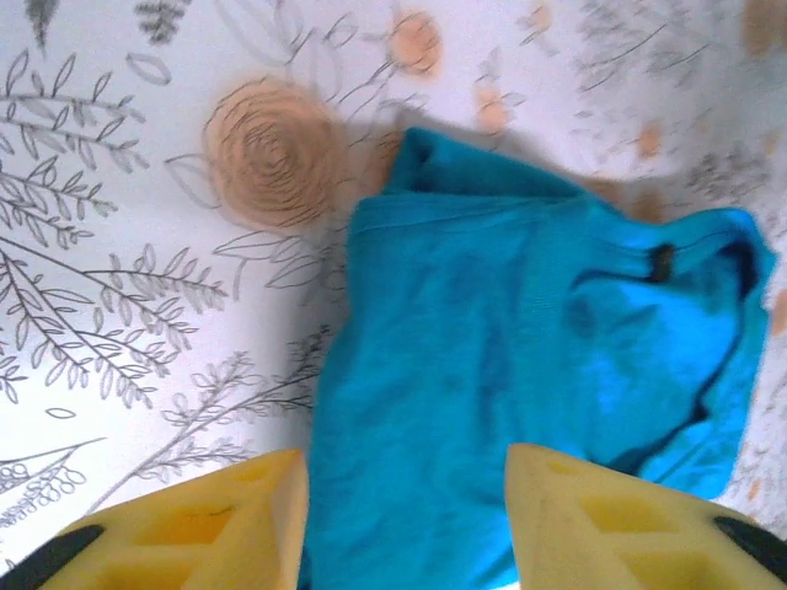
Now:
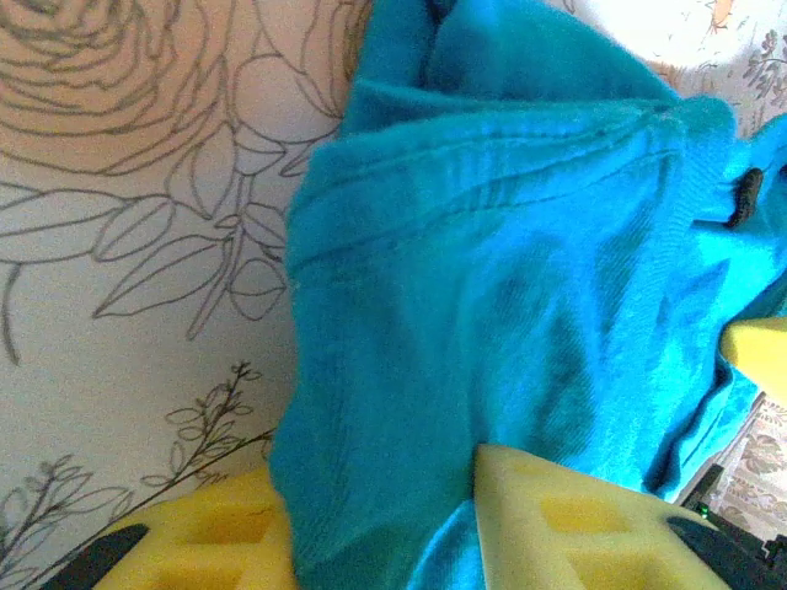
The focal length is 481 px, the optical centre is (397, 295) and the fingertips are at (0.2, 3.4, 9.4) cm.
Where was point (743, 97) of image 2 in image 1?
[696, 198]
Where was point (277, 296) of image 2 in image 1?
[344, 291]
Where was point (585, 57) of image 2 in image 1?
[510, 176]
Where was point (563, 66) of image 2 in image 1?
[494, 181]
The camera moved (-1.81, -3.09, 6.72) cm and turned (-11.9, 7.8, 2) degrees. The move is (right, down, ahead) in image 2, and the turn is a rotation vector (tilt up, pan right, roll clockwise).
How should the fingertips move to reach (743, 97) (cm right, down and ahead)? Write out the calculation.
In image 1: (696, 198)
Lens distortion: small
Corrected for the turn = (696, 198) rotated by (11.9, -7.8, -2) degrees = (623, 90)
Disparity in x = 623 − 743 = -120 px
Pixels from centre = 623 − 397 = 226 px
Depth = (focal length × move right − pixels from centre × move ahead) / disparity = (481 × (-1.81) − 226 × 6.72) / (-120) = (-870.61 − 1518.72) / (-120) = -2389.33 / (-120) = 19.9 cm
Right of the camera ≈ 14.5 cm
Down from the camera ≈ -8.3 cm
From the fingertips = (right, down, depth) − fingertips = (14.5, -8.3, 19.9) − (0.2, 3.4, 9.4) = (14.3, -11.7, 10.5) cm
Between the fingers? no
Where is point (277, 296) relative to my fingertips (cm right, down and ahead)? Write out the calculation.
In image 1: (344, 291)
Lens distortion: small
Corrected for the turn = (344, 291) rotated by (11.9, -7.8, -2) degrees = (272, 191)
Disparity in y = 191 − 296 = -105 px
Pixels from centre = 191 − 295 = -104 px
Depth = (focal length × move down − pixels from centre × move ahead) / disparity = (481 × (-3.09) − (-104) × 6.72) / (-105) = (-1486.29 − (-698.88)) / (-105) = -787.41 / (-105) = 7.5 cm
Right of the camera = (x − centre x) × depth / focal length = (277 − 397) × 7.5 / 481 = -1.9 cm
Down from the camera = (y − centre y) × depth / focal length = (296 − 295) × 7.5 / 481 = 0.0 cm
From the fingertips = (right, down, depth) − fingertips = (-1.9, 0.0, 7.5) − (0.2, 3.4, 9.4) = (-2.1, -3.4, -1.9) cm
Between the fingers? no
